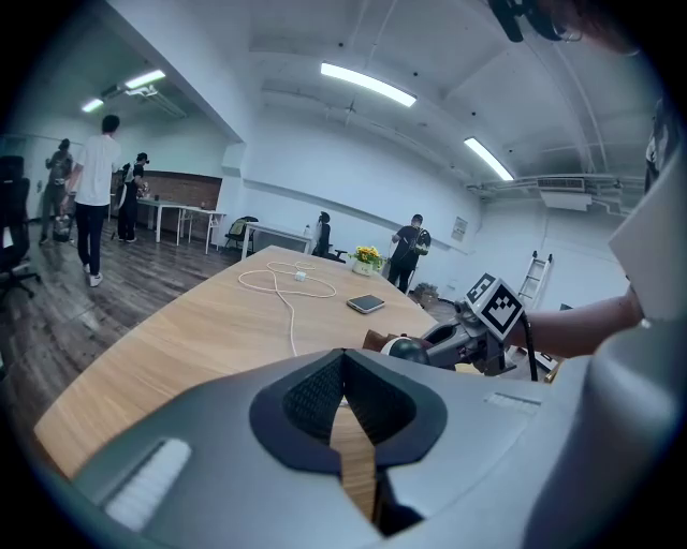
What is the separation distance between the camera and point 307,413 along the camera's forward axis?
0.218ft

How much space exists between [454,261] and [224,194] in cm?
541.0

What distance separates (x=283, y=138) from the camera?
2435 mm

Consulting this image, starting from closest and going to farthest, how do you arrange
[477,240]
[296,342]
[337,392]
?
[337,392] → [296,342] → [477,240]

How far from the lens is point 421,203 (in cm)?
315.8

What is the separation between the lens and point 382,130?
8.062 ft

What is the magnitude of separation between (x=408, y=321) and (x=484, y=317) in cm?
35.4

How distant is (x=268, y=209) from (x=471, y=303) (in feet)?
11.101

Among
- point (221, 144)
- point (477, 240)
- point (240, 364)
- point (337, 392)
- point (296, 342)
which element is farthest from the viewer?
point (477, 240)

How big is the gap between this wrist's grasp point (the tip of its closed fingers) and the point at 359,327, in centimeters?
30.7

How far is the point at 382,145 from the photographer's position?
106.97 inches

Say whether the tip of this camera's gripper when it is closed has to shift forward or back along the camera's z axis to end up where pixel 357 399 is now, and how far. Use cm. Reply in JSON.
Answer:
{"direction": "back", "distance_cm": 3.0}

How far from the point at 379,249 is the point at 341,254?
0.841 metres

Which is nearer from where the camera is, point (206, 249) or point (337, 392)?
point (337, 392)

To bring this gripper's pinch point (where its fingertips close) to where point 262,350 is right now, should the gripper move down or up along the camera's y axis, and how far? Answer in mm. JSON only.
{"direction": "down", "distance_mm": 78}

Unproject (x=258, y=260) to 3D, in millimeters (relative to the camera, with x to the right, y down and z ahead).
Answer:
(-373, -51, 674)

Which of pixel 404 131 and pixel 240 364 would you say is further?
pixel 404 131

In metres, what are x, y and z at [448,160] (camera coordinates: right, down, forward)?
(2.168, -2.284, 2.582)

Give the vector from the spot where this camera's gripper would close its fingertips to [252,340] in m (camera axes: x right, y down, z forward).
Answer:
(-0.164, 0.068, 0.141)

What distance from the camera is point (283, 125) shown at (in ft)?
7.702

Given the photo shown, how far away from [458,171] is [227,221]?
486.3cm

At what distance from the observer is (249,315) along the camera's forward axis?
0.310 m

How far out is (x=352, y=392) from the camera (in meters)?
0.083

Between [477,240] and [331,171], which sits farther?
[477,240]

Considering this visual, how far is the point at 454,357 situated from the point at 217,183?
391.7 cm

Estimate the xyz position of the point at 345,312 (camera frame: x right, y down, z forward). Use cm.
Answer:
(0.9, 11.9, 46.1)

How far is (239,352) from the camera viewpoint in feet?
0.710
